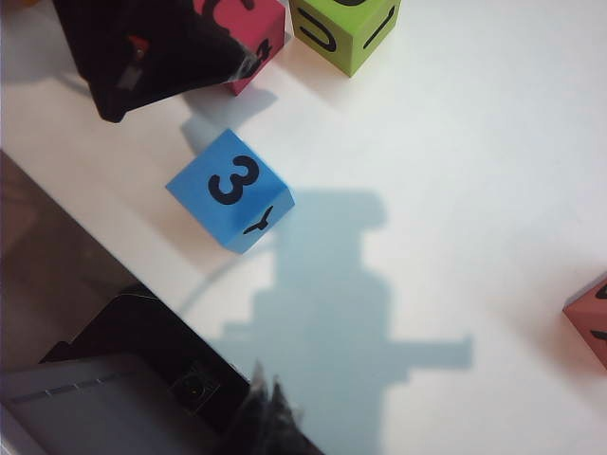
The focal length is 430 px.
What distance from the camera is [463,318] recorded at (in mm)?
278

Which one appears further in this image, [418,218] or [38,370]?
[38,370]

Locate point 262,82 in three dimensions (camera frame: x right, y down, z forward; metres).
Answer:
(-0.033, -0.101, 0.304)

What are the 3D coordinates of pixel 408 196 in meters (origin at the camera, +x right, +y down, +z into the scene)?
(0.067, -0.020, 0.289)

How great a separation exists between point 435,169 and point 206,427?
74.8 centimetres

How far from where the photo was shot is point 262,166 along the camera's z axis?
245 mm

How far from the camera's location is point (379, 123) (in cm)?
29.7

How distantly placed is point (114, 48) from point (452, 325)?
0.240 m

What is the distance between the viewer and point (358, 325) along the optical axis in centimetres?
28.0

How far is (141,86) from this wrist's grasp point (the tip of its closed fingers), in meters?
0.143

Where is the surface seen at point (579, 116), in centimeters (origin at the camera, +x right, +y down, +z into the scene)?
(18.1, -7.4, 29.0)

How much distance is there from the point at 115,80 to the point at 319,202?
159mm

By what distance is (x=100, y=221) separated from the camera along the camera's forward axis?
0.297 meters

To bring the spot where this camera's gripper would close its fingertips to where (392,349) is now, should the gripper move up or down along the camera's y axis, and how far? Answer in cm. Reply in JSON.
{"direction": "down", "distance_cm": 4.2}

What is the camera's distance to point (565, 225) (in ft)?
0.925

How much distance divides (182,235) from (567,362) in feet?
0.856

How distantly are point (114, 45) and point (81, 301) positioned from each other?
108.8 cm

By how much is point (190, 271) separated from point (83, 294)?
3.075 feet

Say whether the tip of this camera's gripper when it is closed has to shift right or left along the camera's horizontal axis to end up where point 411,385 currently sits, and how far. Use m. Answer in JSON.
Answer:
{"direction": "right", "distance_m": 0.074}

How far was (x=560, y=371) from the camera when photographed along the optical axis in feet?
0.888

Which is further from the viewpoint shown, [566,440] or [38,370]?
[38,370]

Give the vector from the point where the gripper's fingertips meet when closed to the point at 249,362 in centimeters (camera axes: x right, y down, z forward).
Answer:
(-2.9, 5.1, 18.4)

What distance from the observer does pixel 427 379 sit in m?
0.274

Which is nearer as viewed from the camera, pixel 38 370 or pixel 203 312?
pixel 203 312

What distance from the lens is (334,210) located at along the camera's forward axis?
29.0cm
